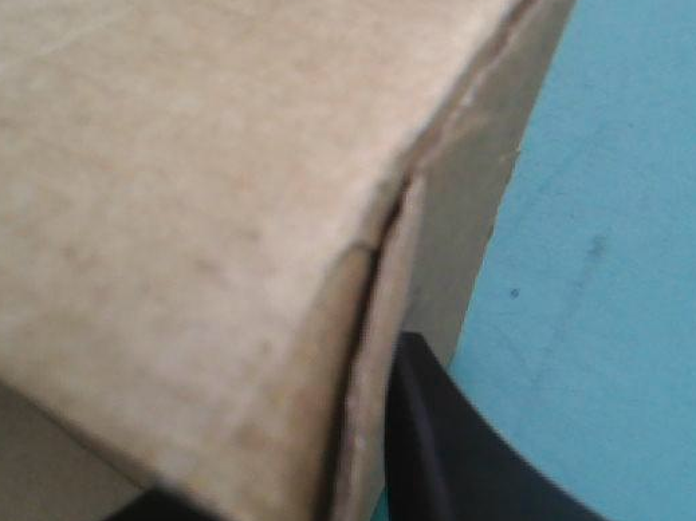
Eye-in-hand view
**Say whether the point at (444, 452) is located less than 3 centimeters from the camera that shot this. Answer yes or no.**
no

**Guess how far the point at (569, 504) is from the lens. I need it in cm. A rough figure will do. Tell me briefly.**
The point at (569, 504) appears at a camera distance of 7 centimeters.

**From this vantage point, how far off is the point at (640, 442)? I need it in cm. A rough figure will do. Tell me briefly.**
Relative to the camera, the point at (640, 442) sits at a depth of 24 centimeters.

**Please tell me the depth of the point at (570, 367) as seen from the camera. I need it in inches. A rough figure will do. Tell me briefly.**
The camera is separated from the point at (570, 367) by 10 inches.

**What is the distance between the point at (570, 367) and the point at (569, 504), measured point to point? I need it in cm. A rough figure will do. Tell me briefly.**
The point at (569, 504) lies at a distance from the point at (570, 367) of about 19 centimeters.

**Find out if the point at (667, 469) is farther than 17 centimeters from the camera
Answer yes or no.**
yes

